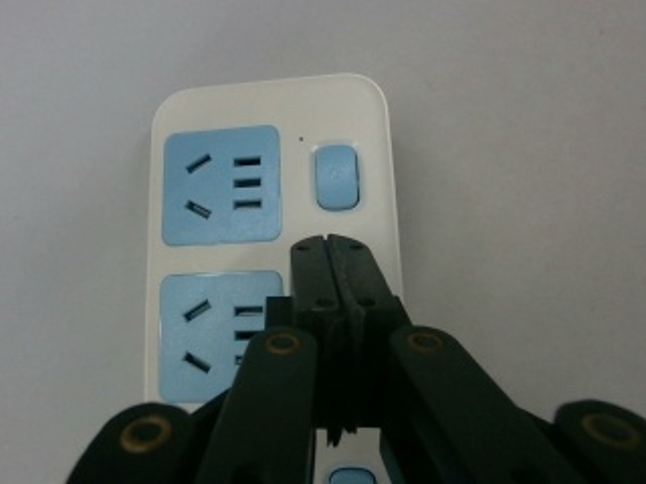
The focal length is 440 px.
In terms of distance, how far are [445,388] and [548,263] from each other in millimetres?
102

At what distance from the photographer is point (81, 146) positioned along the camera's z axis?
163mm

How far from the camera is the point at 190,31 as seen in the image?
17.0 centimetres

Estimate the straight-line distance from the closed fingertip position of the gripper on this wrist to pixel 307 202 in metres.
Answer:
0.02

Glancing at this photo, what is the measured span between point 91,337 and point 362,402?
0.11m

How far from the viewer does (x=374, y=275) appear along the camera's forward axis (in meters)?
0.09

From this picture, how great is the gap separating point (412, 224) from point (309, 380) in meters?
0.10

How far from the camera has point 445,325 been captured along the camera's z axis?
0.472 ft

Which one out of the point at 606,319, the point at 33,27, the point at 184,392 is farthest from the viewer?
the point at 33,27

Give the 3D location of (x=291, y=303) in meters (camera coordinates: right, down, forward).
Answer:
(-0.006, 0.012, 0.087)

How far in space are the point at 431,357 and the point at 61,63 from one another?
18.4 centimetres

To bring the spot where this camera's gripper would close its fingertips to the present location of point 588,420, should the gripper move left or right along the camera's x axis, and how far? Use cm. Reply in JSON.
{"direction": "right", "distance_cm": 3.3}

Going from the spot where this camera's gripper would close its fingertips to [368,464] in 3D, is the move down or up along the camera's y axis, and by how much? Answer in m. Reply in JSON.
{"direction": "down", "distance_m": 0.045}

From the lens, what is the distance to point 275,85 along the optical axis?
131mm

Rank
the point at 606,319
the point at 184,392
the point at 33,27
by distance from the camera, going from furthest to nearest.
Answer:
the point at 33,27
the point at 606,319
the point at 184,392

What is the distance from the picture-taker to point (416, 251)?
14.9cm

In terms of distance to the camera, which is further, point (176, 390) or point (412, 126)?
point (412, 126)

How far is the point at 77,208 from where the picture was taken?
15.8 centimetres

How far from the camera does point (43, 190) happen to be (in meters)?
0.16

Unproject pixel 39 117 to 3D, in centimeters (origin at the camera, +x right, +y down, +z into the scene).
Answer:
(-11.3, -5.0, 16.6)

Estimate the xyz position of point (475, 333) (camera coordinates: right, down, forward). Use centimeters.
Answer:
(4.8, 2.9, 14.3)

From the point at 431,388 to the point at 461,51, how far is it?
0.14m

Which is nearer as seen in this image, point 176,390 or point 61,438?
point 176,390

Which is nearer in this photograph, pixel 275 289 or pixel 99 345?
pixel 275 289

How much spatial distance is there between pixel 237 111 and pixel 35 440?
0.13 metres

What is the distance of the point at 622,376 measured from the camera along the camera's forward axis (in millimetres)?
138

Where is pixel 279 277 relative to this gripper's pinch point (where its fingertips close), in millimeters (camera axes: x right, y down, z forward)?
(-13, 2, 7)
